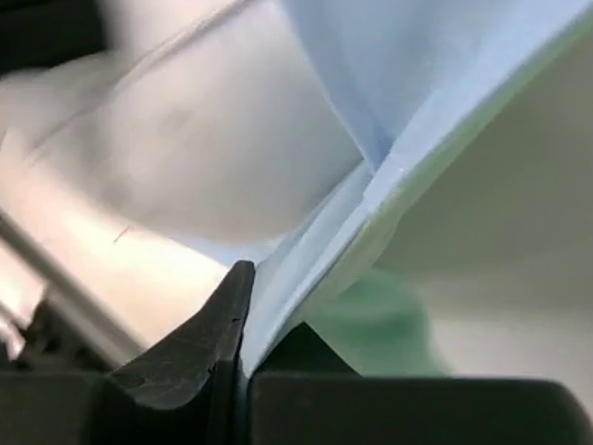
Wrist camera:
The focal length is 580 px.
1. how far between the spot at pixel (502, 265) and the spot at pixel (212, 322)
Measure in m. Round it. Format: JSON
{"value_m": 0.24}
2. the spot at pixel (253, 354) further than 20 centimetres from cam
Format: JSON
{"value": false}
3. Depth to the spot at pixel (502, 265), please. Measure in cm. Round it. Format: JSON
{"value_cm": 30}
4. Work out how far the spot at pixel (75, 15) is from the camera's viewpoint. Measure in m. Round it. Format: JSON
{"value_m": 0.19}
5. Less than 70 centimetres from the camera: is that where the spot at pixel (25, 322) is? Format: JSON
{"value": true}
